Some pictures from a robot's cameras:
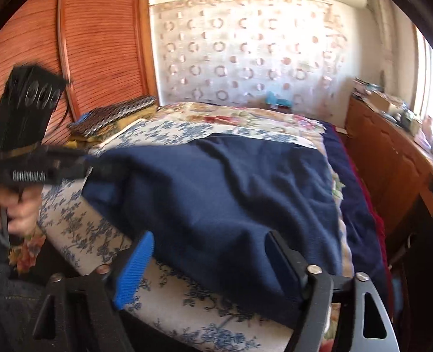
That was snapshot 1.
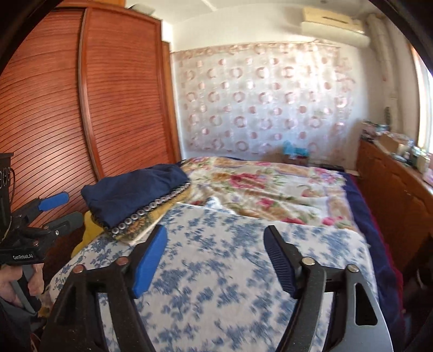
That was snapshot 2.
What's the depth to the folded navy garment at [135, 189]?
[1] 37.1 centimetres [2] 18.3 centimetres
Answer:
[1] 37.1 centimetres
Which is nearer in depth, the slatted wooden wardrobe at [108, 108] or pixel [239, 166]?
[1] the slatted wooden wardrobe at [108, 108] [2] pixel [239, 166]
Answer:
[1] the slatted wooden wardrobe at [108, 108]
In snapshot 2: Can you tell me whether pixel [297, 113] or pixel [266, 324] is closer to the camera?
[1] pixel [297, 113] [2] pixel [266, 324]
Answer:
[2] pixel [266, 324]
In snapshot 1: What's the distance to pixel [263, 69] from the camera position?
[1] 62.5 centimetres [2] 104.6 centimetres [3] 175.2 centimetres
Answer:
[3] 175.2 centimetres
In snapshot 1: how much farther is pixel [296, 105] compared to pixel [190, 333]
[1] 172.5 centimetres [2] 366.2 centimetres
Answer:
[1] 172.5 centimetres
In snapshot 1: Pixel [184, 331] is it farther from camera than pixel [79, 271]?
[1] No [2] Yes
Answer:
[1] No
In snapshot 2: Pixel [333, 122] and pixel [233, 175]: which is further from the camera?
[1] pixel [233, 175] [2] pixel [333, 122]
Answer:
[2] pixel [333, 122]
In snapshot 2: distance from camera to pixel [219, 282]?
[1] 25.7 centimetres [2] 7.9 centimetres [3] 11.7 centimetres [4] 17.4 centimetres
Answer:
[1] 25.7 centimetres
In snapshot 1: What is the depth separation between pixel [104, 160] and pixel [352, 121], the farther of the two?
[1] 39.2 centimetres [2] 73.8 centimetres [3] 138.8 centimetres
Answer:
[3] 138.8 centimetres
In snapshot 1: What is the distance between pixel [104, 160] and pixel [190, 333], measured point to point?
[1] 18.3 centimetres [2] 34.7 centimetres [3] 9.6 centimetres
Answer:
[1] 18.3 centimetres
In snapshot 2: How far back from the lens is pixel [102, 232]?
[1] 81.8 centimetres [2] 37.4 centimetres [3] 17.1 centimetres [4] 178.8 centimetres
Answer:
[2] 37.4 centimetres
